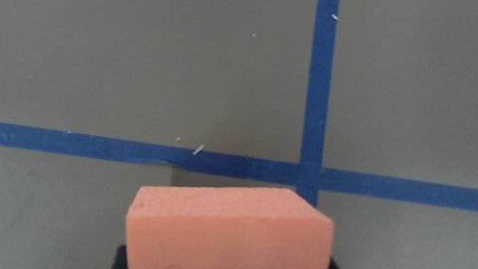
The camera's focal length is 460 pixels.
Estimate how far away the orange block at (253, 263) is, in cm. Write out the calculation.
Real span ≈ 5.4 cm
Edge pixels: (128, 263), (328, 263)
Span in pixels = 328 - 128 = 200 px
Depth = focal length · real span / span in pixels = 460 · 5.4 / 200 = 12.4 cm
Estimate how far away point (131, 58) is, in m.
0.20
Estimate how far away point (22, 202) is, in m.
0.20
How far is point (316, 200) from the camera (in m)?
0.20
